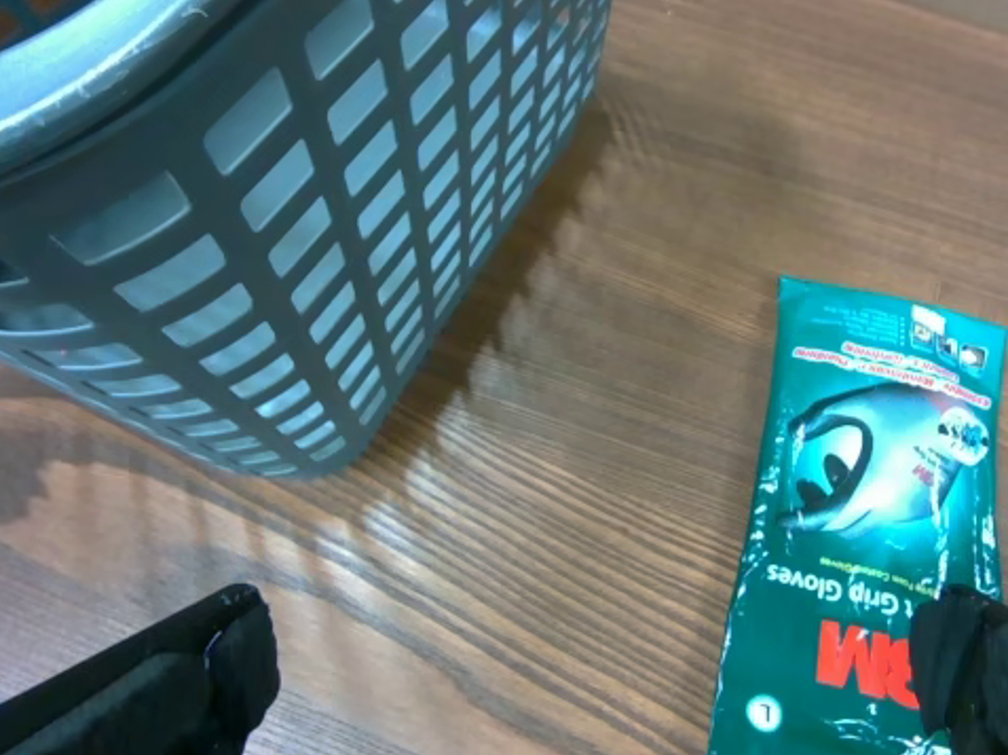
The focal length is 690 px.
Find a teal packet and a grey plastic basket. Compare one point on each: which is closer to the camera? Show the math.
Teal packet: pixel (871, 527), depth ~ 35.4 cm
Grey plastic basket: pixel (225, 210), depth ~ 16.6 cm
Depths: 16.6 < 35.4
Answer: grey plastic basket
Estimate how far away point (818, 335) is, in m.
0.400
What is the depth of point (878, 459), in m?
0.369
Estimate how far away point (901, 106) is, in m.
0.524
